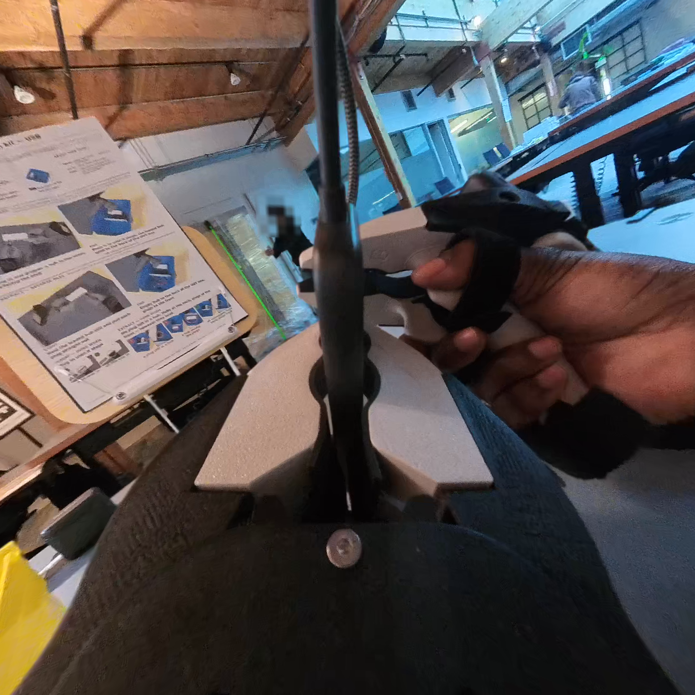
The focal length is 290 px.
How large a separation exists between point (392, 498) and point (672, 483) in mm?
187

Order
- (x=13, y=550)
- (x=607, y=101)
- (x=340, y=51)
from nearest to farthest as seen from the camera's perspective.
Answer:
1. (x=340, y=51)
2. (x=13, y=550)
3. (x=607, y=101)

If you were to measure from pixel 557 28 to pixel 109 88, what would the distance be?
6952 mm

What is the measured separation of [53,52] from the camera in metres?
2.541

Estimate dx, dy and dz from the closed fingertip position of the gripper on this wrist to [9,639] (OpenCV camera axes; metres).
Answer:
(-0.233, 0.212, 0.058)

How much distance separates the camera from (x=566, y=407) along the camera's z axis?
12.7cm

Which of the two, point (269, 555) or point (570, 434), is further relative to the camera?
point (570, 434)

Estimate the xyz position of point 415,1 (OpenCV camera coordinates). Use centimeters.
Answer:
(105.1, -535.6, 451.6)

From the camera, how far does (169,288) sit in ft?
1.677

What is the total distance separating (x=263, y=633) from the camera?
0.133 feet

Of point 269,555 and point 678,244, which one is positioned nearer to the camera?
point 269,555

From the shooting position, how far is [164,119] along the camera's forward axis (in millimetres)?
3710

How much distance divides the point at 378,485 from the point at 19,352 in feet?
1.888

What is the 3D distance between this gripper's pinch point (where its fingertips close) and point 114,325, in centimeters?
48.8

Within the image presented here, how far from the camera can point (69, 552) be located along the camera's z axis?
0.410 meters

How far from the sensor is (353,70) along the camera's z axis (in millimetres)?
3998

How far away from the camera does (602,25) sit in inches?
181.88

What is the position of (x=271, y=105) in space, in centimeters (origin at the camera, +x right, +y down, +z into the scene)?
(-117.2, -373.5, 450.8)

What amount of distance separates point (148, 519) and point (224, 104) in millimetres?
5686

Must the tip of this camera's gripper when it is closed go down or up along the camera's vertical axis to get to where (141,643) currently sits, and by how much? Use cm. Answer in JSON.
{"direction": "down", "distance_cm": 5.0}

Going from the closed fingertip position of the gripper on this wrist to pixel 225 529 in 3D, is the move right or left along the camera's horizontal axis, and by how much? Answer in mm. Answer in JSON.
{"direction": "left", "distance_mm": 23}

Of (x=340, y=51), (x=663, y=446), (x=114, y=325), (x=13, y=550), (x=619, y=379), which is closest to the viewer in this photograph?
(x=340, y=51)

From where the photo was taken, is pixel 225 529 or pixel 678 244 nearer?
pixel 225 529

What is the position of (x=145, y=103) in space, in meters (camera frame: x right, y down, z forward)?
(-2.480, -2.995, 3.577)

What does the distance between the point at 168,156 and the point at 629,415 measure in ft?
18.239

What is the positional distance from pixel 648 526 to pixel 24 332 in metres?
0.676

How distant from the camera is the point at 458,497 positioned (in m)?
0.061
